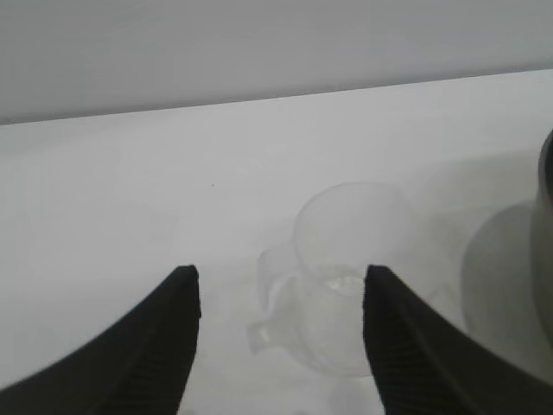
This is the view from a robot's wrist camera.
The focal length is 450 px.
Comparing the spot at 331,324 and the spot at 221,95, the smaller distance from the camera belongs to the spot at 331,324.
The image puts the spot at 240,235 at a depth of 299 mm.
The spot at 17,308 has a depth from the camera of 257 mm.
From where the picture was taken, the spot at 394,225 is about 306 mm away.
From the lens, the spot at 432,199 is about 325 mm away.
As the crow flies, the spot at 331,324 to the spot at 394,225 is 91 mm.
